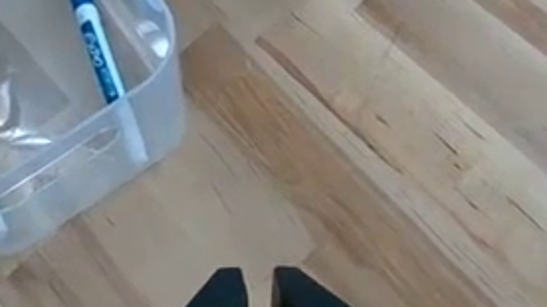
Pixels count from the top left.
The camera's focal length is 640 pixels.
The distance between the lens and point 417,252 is 28.6 cm.
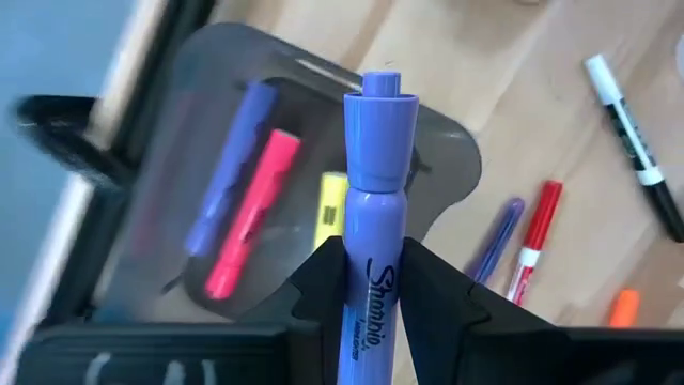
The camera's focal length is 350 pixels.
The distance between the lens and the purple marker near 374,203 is 8.6 cm.
